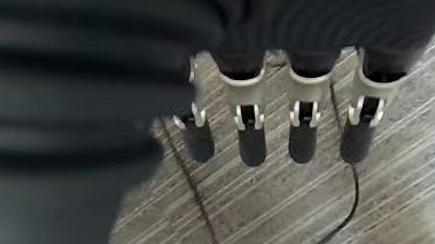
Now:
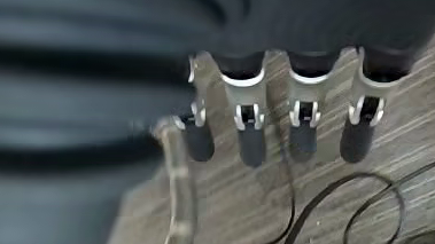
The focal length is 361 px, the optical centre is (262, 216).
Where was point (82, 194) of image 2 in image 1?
on the gripper
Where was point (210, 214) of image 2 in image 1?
out of view
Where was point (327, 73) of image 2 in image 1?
on the gripper
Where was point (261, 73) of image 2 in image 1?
on the gripper
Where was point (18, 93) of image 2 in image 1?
on the gripper
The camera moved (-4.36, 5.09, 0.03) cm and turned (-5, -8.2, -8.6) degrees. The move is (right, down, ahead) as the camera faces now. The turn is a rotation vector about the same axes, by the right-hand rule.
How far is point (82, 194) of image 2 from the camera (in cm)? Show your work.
In image 1: it moves with the camera, so can't triangulate
Estimated depth ~ 6.1 cm
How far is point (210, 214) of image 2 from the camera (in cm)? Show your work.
In image 1: out of view, so can't triangulate
Estimated depth ~ 70.0 cm
